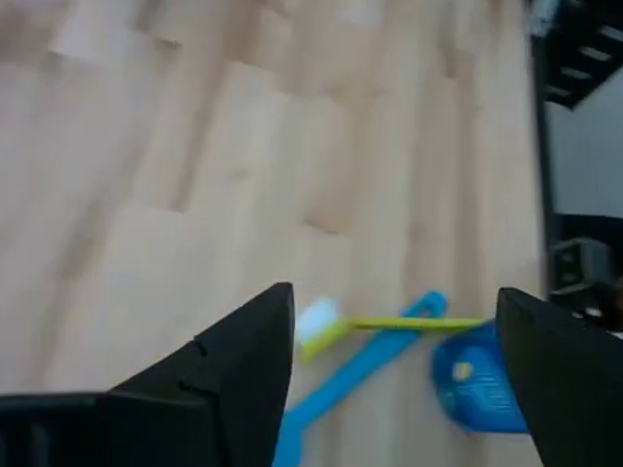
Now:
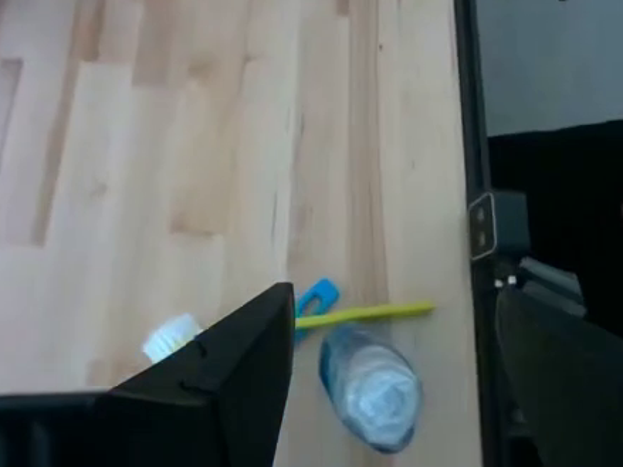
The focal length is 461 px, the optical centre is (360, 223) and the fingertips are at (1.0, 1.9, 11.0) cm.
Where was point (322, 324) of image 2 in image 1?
[432, 328]
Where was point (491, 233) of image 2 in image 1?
[580, 273]
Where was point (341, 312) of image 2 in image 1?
[449, 320]
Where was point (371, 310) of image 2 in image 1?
[473, 321]
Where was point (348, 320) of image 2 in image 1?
[455, 327]
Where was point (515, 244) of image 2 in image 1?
[603, 283]
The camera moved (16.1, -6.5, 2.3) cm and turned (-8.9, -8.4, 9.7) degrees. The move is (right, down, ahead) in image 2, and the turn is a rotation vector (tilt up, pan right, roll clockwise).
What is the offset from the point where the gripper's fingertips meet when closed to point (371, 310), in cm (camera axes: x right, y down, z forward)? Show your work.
Match in image 1: (473, 321)
Lens distortion: small
With the camera's turn undone = (473, 321) rotated by (8.9, 8.4, -9.7) degrees = (555, 224)
Disparity in x = 555 - 371 = 184 px
Pixels from centre = 555 - 360 = 195 px
Depth = (focal length * move right - pixels from centre * move ahead) / disparity = (461 * 16.1 - 195 * 2.3) / 184 = (7422.1 - 448.5) / 184 = 6973.6 / 184 = 37.9 cm
Right of the camera = (x - centre x) * depth / focal length = (371 - 360) * 37.9 / 461 = 0.9 cm
Down from the camera = (y - centre y) * depth / focal length = (310 - 223) * 37.9 / 461 = 7.2 cm
From the fingertips = (right, down, depth) - fingertips = (0.9, 7.2, 37.9) - (1.0, 1.9, 11.0) = (-0.1, 5.3, 26.9) cm
Between the fingers? no
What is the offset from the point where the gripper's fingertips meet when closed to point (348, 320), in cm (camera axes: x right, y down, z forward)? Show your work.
Match in image 1: (455, 327)
Lens distortion: small
With the camera's turn undone = (455, 327) rotated by (8.9, 8.4, -9.7) degrees = (536, 233)
Disparity in x = 536 - 348 = 188 px
Pixels from centre = 536 - 360 = 176 px
Depth = (focal length * move right - pixels from centre * move ahead) / disparity = (461 * 16.1 - 176 * 2.3) / 188 = (7422.1 - 404.8) / 188 = 7017.3 / 188 = 37.3 cm
Right of the camera = (x - centre x) * depth / focal length = (348 - 360) * 37.3 / 461 = -1.0 cm
Down from the camera = (y - centre y) * depth / focal length = (320 - 223) * 37.3 / 461 = 7.8 cm
From the fingertips = (right, down, depth) - fingertips = (-1.0, 7.8, 37.3) - (1.0, 1.9, 11.0) = (-2.0, 5.9, 26.3) cm
Between the fingers? no
